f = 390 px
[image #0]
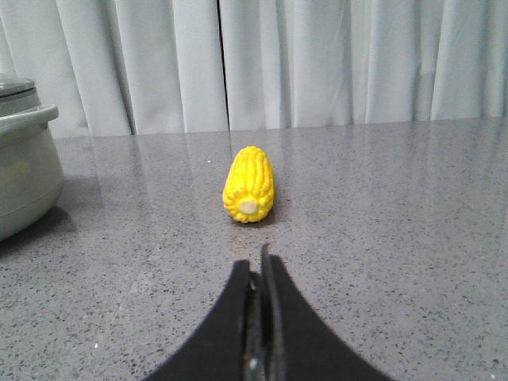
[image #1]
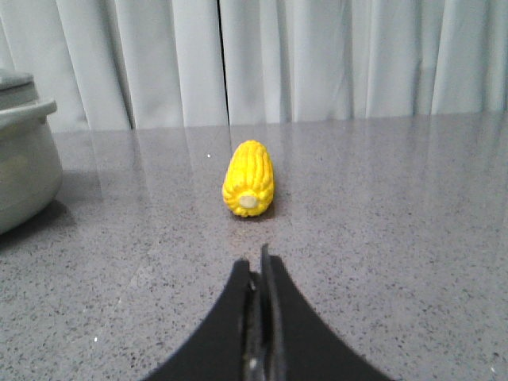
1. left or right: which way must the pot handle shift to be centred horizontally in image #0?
Right.
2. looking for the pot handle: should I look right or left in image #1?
Left.
